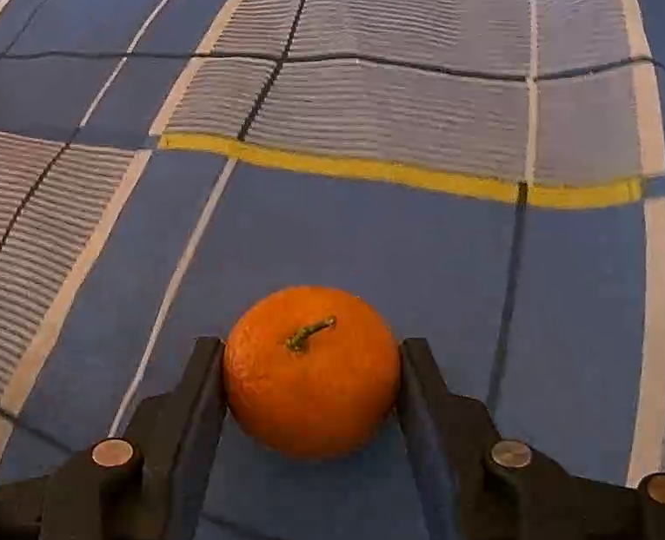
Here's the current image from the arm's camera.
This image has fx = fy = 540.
From the viewpoint, the blue checked cloth @ (496, 38) is farther than the mandarin @ (314, 372) by approximately 7.5 centimeters.
Seen from the camera, point (424, 294) lies at a depth of 14.3 centimeters.
The camera depth at point (273, 101) is 18.4 centimeters.
Between point (582, 253) and point (415, 33), the object deeper in the scene is point (415, 33).
The depth of point (45, 274) is 16.6 centimeters.
The image puts point (81, 387) at a depth of 14.4 centimeters.
The z-distance from the camera to point (81, 479) is 7.3 centimeters.
In the real scene, the blue checked cloth @ (496, 38) and the mandarin @ (314, 372) are separated by 14.4 centimeters, point to point.
